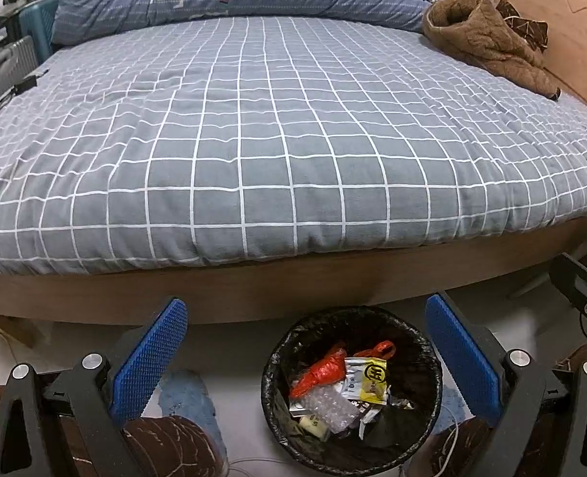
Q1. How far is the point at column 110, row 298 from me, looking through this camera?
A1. 14.5 inches

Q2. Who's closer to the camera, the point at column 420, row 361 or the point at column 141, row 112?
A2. the point at column 141, row 112

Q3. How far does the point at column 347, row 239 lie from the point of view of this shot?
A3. 11.6 inches

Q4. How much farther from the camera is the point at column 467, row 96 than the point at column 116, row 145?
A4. 6.9 inches

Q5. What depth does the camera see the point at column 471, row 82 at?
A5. 21.0 inches

